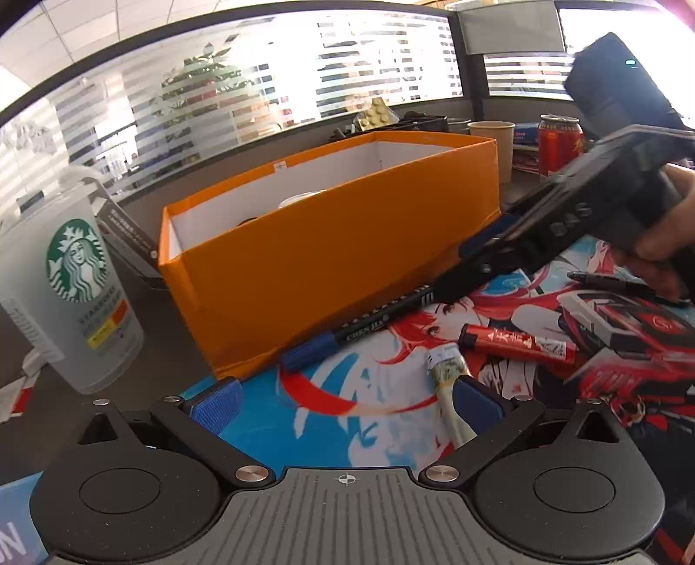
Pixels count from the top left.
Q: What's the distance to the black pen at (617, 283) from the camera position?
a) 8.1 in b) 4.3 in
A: a
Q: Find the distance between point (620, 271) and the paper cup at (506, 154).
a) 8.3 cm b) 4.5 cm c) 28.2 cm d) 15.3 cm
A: c
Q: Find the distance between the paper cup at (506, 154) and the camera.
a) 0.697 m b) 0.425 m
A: b
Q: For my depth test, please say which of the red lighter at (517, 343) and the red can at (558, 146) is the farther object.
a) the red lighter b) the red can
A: b
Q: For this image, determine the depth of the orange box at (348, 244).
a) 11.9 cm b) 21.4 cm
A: b
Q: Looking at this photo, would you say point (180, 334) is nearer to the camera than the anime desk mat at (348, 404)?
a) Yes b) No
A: b
